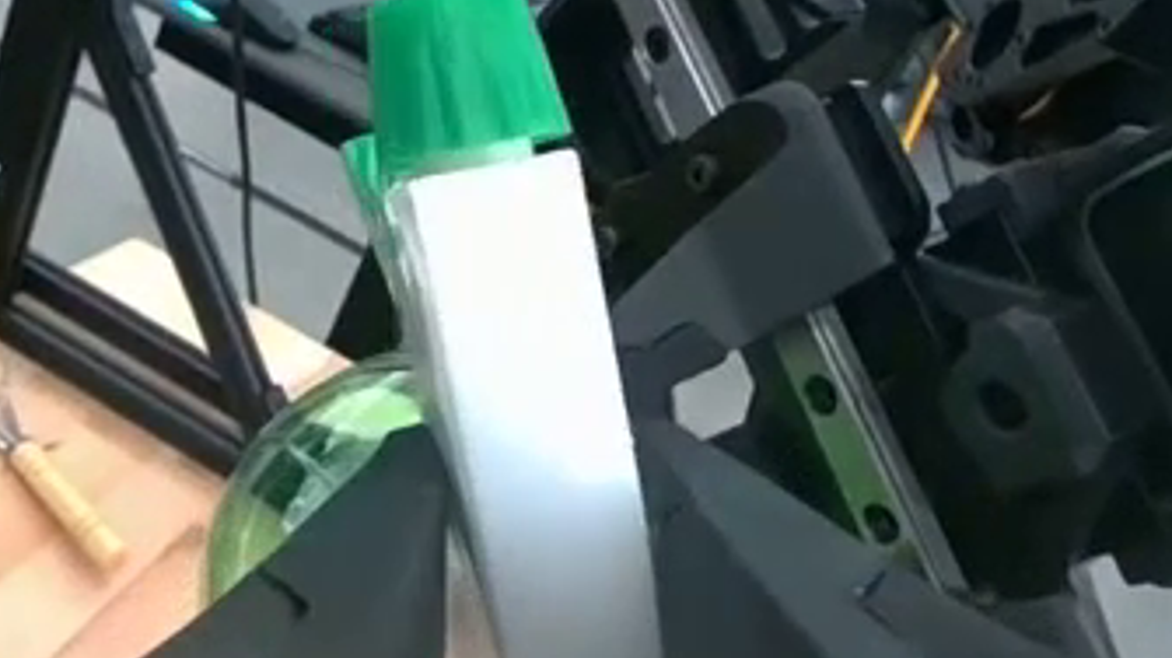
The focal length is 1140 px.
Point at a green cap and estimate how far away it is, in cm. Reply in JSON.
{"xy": [456, 50], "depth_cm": 9.9}
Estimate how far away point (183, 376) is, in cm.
71.3
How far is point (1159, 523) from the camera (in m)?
0.149
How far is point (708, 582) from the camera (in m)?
0.082
